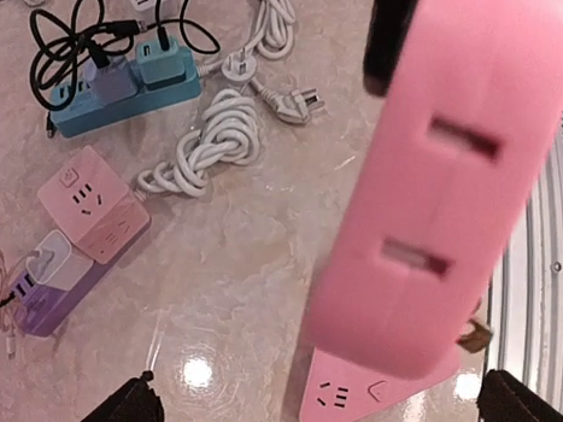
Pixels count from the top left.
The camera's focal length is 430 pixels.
In the OpenGL convention, where the camera looks down the negative z axis, which object has a z value nearer to zero, the pink socket block @ column 486, row 71 or the pink triangular power strip @ column 344, row 391? -> the pink socket block
Would the test x > width / 2 evaluate to true for the pink socket block @ column 486, row 71? -> yes
Suppose the picture is drawn on a screen starting at its bottom row. Which shows up first, the pink triangular power strip @ column 344, row 391 or the pink socket block @ column 486, row 71? -> the pink triangular power strip
If a function returns true when its first argument is nearer the camera, does `check(the pink triangular power strip @ column 344, row 391, the pink socket block @ column 486, row 71)` return true? -> no
